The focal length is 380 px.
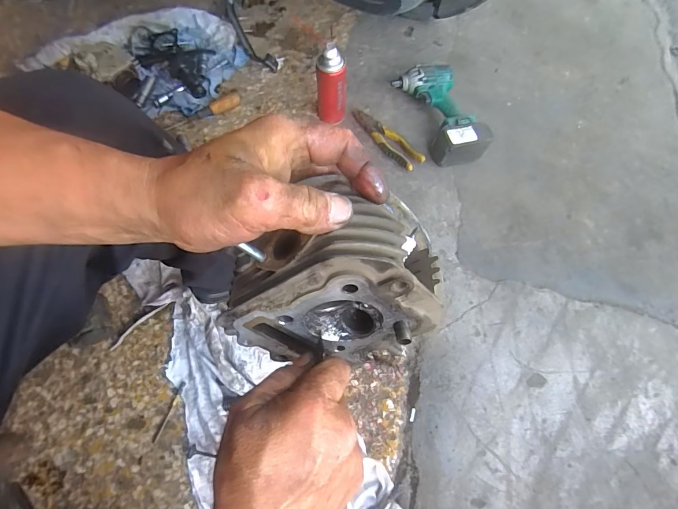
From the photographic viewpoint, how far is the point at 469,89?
35.62 inches

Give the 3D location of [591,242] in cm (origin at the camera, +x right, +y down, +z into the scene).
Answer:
(54.3, -2.5, 82.1)

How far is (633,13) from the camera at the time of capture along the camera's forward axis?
1.171m

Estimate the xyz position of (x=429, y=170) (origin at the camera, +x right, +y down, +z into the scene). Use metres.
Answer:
(0.193, -0.178, 0.809)

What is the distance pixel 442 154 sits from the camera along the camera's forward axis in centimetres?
77.0

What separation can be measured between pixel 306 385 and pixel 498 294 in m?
0.596

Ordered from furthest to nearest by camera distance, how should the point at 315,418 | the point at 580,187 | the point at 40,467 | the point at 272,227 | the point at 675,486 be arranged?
the point at 580,187, the point at 675,486, the point at 40,467, the point at 315,418, the point at 272,227

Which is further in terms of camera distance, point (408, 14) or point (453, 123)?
point (408, 14)

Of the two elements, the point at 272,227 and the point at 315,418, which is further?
the point at 315,418

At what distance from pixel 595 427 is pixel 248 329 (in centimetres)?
71.9

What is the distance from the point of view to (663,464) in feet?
2.257

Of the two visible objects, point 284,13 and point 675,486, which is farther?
point 284,13

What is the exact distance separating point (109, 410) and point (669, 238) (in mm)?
1187

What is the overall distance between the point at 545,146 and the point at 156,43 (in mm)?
942

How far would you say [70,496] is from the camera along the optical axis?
57.1 centimetres

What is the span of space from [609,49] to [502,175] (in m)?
0.608

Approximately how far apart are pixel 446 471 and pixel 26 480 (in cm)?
64.2

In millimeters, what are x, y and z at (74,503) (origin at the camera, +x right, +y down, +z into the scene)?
(-395, 372, 569)

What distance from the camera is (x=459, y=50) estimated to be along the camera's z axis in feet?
3.099

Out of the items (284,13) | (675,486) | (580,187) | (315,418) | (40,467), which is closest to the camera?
(315,418)

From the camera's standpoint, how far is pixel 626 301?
786 millimetres

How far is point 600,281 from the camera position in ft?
2.592

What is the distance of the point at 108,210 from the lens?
20.5 centimetres
